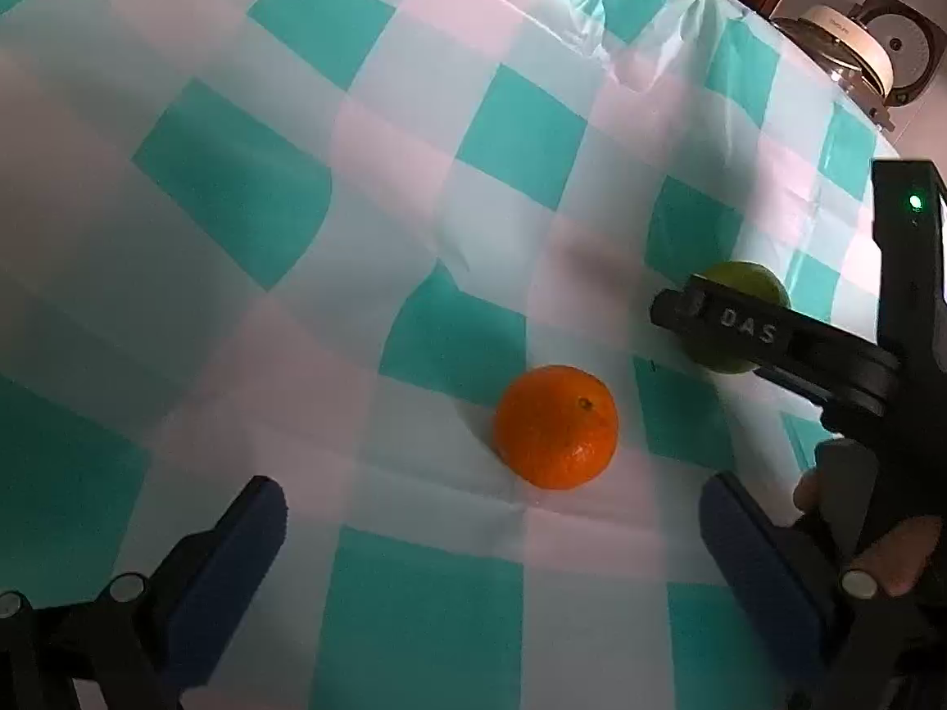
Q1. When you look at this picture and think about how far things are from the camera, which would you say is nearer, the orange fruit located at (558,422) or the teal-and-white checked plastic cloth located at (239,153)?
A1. The teal-and-white checked plastic cloth, by the look of it.

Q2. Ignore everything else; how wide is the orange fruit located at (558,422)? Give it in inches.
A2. Just about 1.6 in.

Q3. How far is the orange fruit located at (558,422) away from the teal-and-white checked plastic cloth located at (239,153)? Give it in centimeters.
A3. It comes to 11.9 cm.

